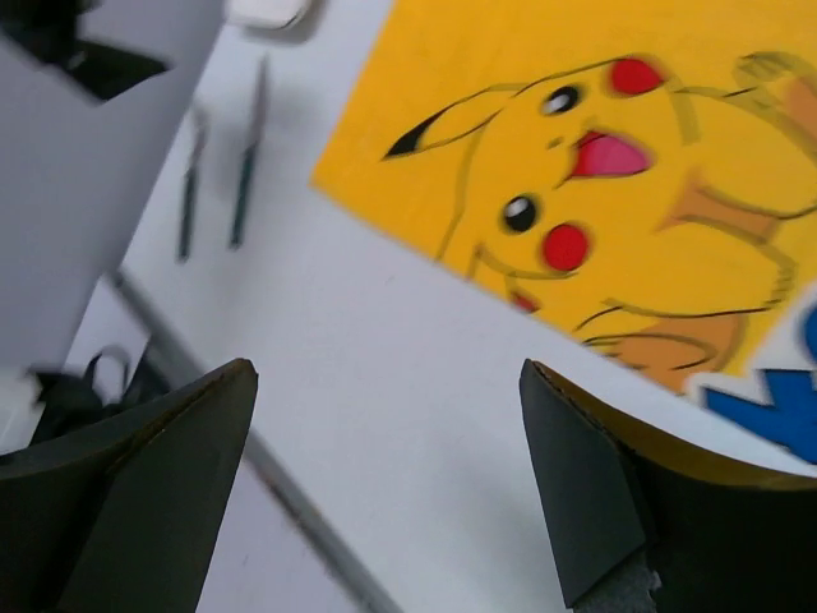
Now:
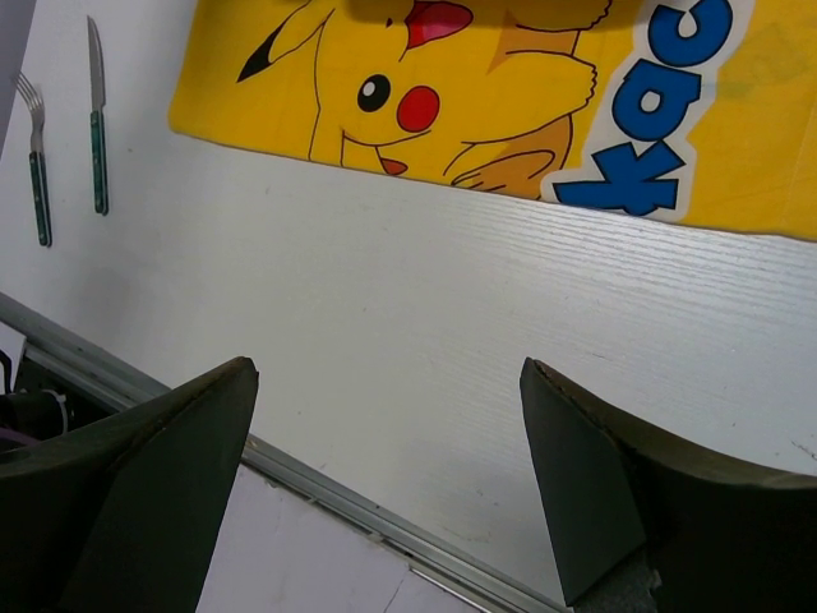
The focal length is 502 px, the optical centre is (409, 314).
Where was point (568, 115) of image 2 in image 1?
[741, 313]
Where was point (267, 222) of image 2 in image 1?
[381, 312]
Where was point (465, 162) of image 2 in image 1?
[604, 324]
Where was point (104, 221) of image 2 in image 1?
[233, 254]
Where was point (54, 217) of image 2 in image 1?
[193, 235]
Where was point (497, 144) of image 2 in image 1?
[646, 317]
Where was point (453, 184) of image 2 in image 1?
[585, 345]
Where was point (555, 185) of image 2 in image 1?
[706, 390]
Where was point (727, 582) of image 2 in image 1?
on the gripper
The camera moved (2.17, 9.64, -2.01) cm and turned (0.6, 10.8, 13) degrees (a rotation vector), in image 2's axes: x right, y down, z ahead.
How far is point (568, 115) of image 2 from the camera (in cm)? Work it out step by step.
Match in image 1: (741, 313)
Lens distortion: small
Without the rotation = (741, 313) rotated by (-0.6, -10.8, -13) degrees = (612, 261)
Disparity in y = 261 - 115 = 146 px
Pixels from centre = 261 - 314 = -53 px
Depth = (focal length × move down - pixels from centre × move ahead) / disparity = (502 × 9.64 - (-53) × (-2.01)) / 146 = (4839.28 - 106.53) / 146 = 4732.75 / 146 = 32.4 cm
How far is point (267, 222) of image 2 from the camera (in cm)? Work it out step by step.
Match in image 1: (381, 312)
Lens distortion: small
Without the rotation = (381, 312) rotated by (-0.6, -10.8, -13) degrees = (286, 335)
Disparity in y = 335 - 222 = 113 px
Pixels from centre = 335 - 314 = 21 px
Depth = (focal length × move down - pixels from centre × move ahead) / disparity = (502 × 9.64 - 21 × (-2.01)) / 113 = (4839.28 - (-42.21)) / 113 = 4881.49 / 113 = 43.2 cm
